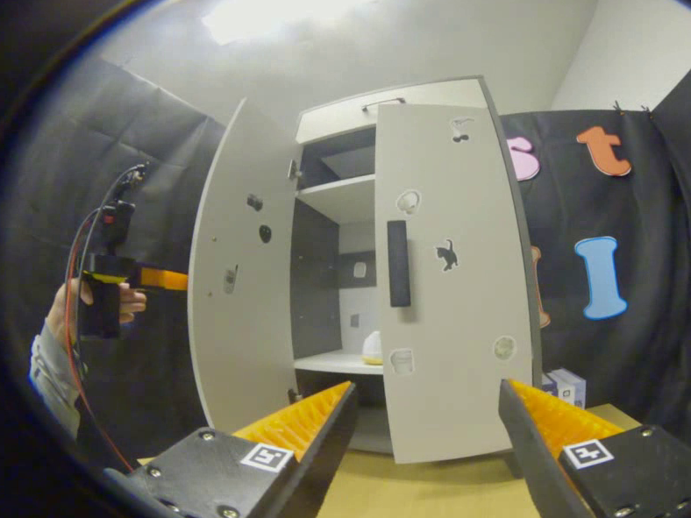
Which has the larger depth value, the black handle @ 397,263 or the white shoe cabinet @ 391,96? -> the white shoe cabinet
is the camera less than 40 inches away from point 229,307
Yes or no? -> yes
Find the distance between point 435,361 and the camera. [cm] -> ~39.1 centimeters
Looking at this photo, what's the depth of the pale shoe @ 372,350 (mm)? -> ~540 millimeters
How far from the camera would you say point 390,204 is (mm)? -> ~466 millimeters
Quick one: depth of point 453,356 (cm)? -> ~38.8 centimeters
